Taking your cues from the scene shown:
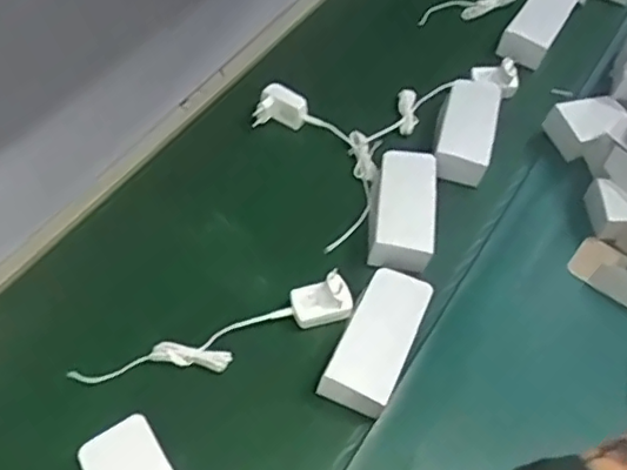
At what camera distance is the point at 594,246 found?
2.570ft

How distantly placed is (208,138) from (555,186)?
1.458 feet

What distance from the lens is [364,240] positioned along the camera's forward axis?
2.553 feet

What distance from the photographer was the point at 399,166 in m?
0.800

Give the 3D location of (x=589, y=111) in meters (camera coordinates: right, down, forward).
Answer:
(0.337, -0.151, 0.823)

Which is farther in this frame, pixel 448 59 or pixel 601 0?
pixel 601 0

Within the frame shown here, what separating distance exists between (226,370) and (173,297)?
0.475 ft

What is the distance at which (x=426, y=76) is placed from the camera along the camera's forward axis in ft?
3.106

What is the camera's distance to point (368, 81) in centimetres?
90.5

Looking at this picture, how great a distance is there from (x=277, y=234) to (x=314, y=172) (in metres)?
0.095

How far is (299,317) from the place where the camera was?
69.5cm

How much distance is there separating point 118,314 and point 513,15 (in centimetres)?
70.0

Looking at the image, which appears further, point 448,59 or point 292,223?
point 448,59

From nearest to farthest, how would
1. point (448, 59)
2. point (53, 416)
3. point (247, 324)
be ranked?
point (247, 324), point (53, 416), point (448, 59)

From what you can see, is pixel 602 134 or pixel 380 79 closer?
pixel 602 134

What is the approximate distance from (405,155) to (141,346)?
382 mm

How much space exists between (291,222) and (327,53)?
0.283 metres

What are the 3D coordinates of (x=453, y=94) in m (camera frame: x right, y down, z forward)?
(0.182, -0.183, 0.876)

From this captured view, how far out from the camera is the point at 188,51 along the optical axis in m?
1.071

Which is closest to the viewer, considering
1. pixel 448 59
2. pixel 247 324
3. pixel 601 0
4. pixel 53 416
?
pixel 247 324

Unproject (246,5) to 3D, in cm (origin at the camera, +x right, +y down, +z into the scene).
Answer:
(-10.3, -35.2, 103.1)

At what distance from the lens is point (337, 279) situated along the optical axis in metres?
0.690

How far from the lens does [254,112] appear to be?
87.5 cm
